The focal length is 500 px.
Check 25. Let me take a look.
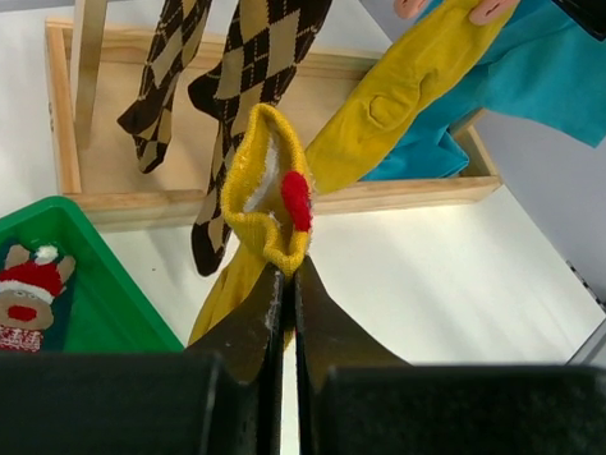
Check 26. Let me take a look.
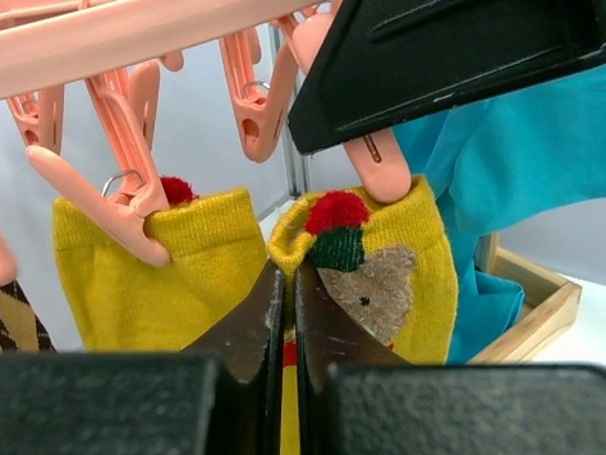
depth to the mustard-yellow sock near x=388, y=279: 0.153 m.
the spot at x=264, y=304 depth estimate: 0.105 m.
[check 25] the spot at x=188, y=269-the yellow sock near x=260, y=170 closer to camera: The yellow sock near x=260, y=170.
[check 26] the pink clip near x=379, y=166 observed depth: 0.147 m.
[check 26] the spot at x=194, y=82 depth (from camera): 0.682 m.
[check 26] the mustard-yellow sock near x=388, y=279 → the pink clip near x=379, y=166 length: 0.034 m.
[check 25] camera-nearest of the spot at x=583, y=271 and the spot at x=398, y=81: The spot at x=398, y=81.
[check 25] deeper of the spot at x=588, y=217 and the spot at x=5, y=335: The spot at x=588, y=217.
